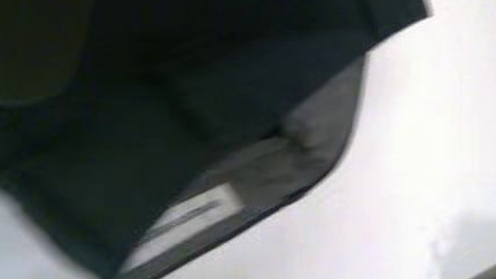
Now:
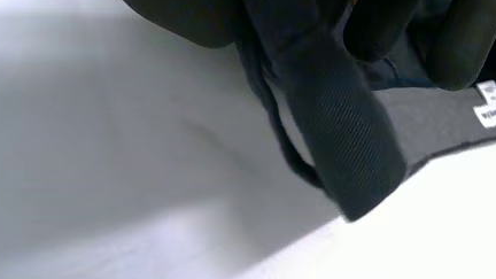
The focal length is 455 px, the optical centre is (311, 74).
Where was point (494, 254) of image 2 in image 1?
[448, 157]
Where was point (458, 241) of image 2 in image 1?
[424, 141]
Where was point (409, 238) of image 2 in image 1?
[391, 129]
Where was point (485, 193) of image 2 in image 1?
[458, 120]
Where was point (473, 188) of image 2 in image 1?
[450, 114]
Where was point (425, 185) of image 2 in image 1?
[414, 103]
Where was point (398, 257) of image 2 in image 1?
[380, 137]
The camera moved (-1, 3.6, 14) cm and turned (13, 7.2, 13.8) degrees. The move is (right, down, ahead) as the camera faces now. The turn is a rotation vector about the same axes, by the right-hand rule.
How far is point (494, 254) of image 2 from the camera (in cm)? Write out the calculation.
In image 1: (448, 157)
Lens distortion: small
Without the rotation = (448, 157) rotated by (-13, -7.2, -13.8) degrees = (423, 234)
Disparity in x = 423 - 494 = -71 px
Pixels from centre = 423 - 311 = 112 px
Depth = (focal length * move right - pixels from centre * move ahead) / disparity = (455 * (-1) - 112 * 14) / (-71) = (-455 - 1568) / (-71) = -2023 / (-71) = 28.5 cm
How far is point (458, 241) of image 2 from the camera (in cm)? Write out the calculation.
In image 1: (424, 141)
Lens distortion: small
Without the rotation = (424, 141) rotated by (-13, -7.2, -13.8) degrees = (395, 224)
Disparity in x = 395 - 458 = -63 px
Pixels from centre = 395 - 311 = 84 px
Depth = (focal length * move right - pixels from centre * move ahead) / disparity = (455 * (-1) - 84 * 14) / (-63) = (-455 - 1176) / (-63) = -1631 / (-63) = 25.9 cm
